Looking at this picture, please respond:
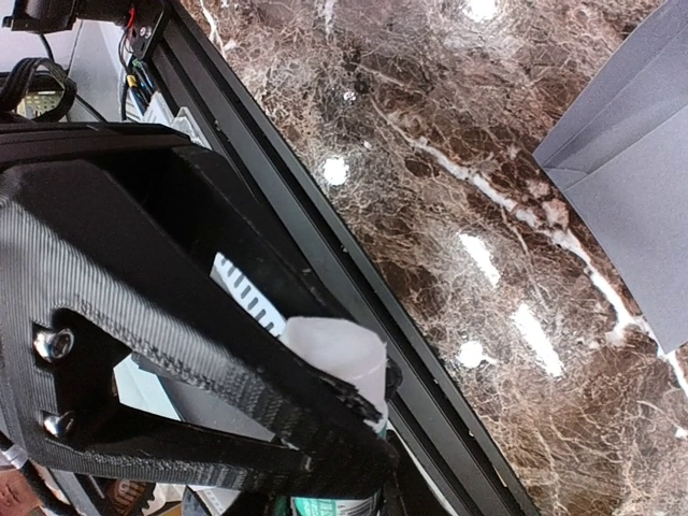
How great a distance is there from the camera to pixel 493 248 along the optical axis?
166 mm

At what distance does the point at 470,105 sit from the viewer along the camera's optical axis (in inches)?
6.16

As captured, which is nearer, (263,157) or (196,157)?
(196,157)

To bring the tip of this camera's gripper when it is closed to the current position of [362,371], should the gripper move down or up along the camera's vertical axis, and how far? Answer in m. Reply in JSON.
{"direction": "up", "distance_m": 0.033}

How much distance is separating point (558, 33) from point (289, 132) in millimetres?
165

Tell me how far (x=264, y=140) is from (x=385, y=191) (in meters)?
0.100

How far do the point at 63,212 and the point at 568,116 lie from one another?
0.501ft

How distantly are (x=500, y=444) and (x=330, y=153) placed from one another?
7.84 inches

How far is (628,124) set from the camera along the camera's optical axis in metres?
0.114

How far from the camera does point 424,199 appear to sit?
0.599 feet

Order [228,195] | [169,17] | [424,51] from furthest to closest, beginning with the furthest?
[169,17] → [424,51] → [228,195]

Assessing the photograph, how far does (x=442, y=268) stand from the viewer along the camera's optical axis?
18.5cm

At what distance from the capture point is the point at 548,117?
5.37 inches

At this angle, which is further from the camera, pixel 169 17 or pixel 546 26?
pixel 169 17

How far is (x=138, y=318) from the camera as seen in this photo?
0.144 ft

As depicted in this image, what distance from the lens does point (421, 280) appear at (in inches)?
7.62

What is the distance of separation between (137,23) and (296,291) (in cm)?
39.7

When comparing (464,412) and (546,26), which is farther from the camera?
(464,412)

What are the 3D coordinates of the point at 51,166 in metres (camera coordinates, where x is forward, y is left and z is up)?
(0.042, 0.042, 0.014)

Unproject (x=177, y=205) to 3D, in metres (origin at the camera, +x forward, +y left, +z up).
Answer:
(0.082, 0.037, 0.013)

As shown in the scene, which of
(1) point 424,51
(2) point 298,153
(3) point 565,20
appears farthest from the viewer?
(2) point 298,153

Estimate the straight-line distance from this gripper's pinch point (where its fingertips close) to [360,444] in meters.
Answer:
0.043

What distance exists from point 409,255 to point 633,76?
14.4 centimetres

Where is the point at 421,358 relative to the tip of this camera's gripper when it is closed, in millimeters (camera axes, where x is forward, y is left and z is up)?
(110, -50, -6)

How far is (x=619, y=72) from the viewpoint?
10.0 cm

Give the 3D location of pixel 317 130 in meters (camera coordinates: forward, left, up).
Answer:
(0.211, 0.010, 0.076)

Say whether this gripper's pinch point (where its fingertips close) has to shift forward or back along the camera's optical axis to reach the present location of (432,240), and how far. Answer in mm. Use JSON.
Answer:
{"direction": "forward", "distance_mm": 91}
